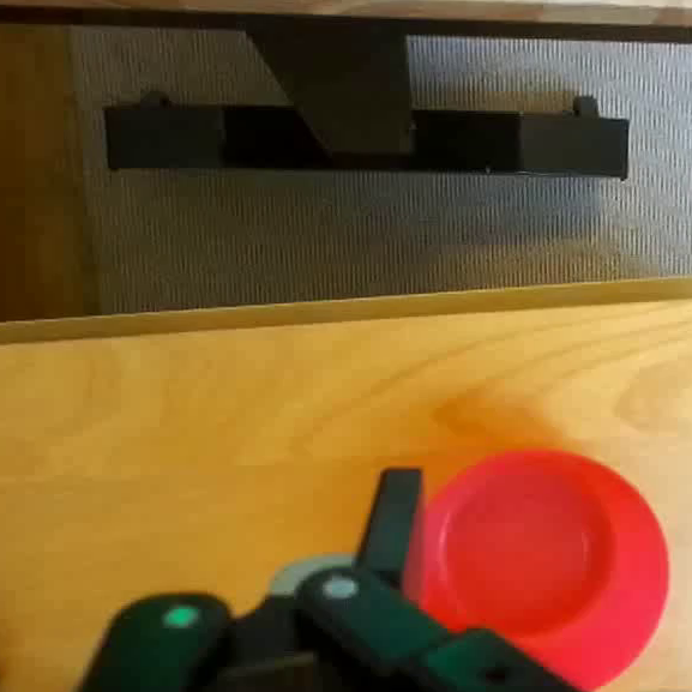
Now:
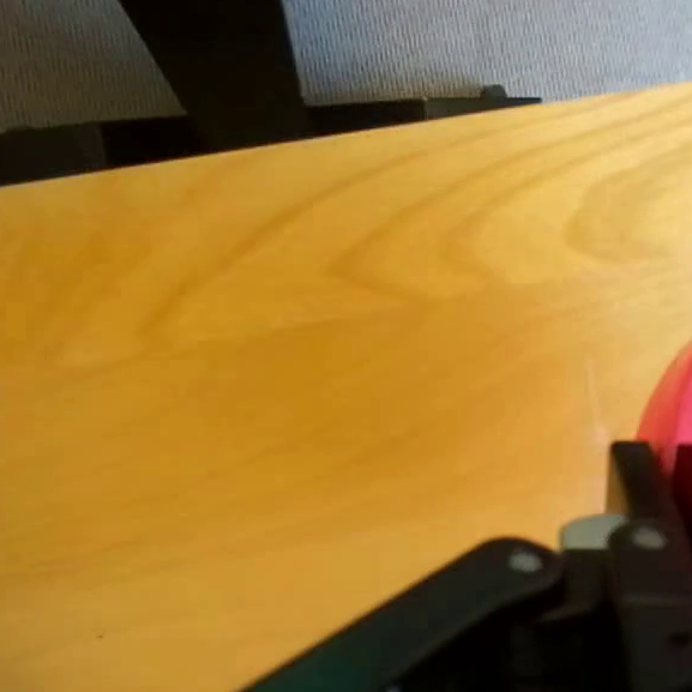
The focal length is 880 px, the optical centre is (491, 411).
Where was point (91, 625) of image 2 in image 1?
hidden
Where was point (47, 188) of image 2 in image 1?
[238, 335]
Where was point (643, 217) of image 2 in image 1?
[676, 399]
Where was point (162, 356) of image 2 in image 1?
[307, 465]
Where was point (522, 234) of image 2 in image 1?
[581, 402]
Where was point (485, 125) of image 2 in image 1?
[562, 318]
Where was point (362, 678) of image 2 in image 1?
on the gripper
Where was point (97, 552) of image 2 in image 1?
[248, 596]
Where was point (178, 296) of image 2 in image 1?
[323, 423]
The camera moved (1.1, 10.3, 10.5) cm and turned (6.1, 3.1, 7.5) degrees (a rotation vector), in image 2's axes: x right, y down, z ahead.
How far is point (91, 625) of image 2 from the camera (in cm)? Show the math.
Match in image 1: hidden, so can't triangulate
Depth ≈ 31.1 cm
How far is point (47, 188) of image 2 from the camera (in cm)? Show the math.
Match in image 1: (238, 335)
Lens distortion: small
Corrected for the turn = (238, 335) rotated by (-6.1, -3.1, -7.5) degrees = (184, 465)
Parallax in y = 465 − 188 = 277 px
Pixels from centre = 465 − 411 = 54 px
Depth = (focal length × move down − pixels from centre × move ahead) / parallax = (880 × 10.3 − 54 × 10.5) / 277 = (9064 − 567) / 277 = 8497 / 277 = 30.7 cm
